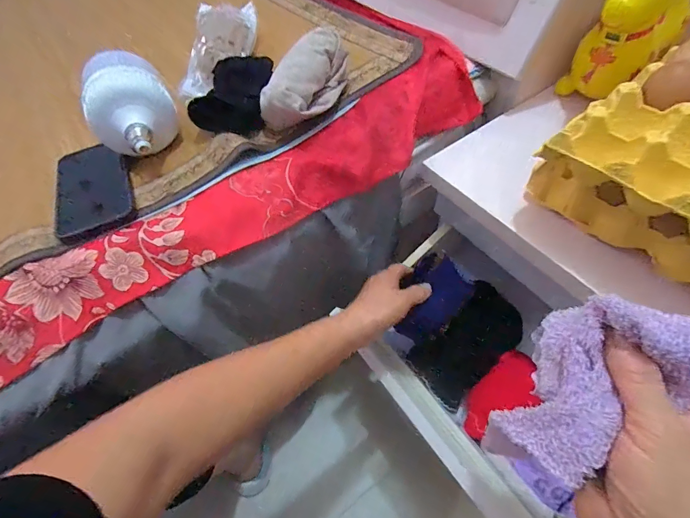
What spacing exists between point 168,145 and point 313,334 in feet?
1.021

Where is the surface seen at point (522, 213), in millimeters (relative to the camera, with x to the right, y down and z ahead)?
(196, -50, 408)

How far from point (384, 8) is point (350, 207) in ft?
2.226

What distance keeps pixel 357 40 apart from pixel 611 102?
0.363m

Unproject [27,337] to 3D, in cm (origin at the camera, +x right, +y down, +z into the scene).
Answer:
(-29.7, 7.3, 34.5)

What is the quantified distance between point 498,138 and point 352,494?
641 millimetres

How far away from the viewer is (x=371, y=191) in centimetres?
45.8

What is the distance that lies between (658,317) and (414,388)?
31.7 centimetres

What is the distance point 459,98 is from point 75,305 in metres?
0.488

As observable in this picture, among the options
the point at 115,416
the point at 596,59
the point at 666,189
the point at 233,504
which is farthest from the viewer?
the point at 233,504

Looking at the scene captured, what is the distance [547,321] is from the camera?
0.773ft

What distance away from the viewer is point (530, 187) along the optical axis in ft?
1.312

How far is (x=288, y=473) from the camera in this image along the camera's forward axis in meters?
0.691

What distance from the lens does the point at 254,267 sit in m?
0.409

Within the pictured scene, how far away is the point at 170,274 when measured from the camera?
375mm

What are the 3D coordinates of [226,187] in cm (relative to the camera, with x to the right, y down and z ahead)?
(-13.2, -8.0, 41.3)

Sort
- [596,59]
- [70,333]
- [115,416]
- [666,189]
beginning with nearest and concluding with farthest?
[115,416] → [666,189] → [70,333] → [596,59]

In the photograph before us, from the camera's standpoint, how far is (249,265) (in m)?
0.406

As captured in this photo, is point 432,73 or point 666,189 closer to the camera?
point 666,189

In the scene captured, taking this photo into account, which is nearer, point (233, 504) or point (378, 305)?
point (378, 305)

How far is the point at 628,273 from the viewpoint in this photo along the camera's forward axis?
353 millimetres

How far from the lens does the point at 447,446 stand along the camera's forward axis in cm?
41.5

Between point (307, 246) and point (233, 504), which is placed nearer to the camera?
point (307, 246)
